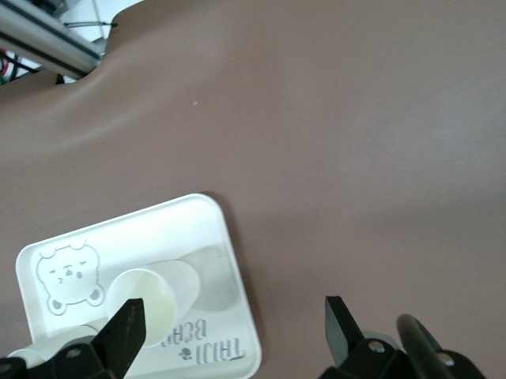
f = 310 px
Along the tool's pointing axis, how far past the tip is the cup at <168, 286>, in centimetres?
around 12.8 cm
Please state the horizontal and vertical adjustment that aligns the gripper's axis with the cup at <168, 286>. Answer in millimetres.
left: 72 mm, down: 48 mm
